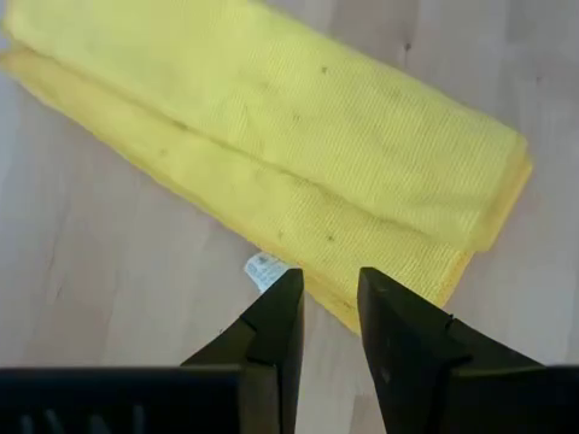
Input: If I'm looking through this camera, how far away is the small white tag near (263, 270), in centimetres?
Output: It's about 21.1cm away.
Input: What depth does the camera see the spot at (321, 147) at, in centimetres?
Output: That's 20.6cm.
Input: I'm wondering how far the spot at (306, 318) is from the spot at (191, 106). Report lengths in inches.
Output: My estimate is 5.4in.
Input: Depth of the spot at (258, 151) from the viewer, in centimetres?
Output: Around 21.8cm.
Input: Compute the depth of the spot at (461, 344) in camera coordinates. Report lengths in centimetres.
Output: The depth is 6.2cm.
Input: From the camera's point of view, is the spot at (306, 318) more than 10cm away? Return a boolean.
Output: True
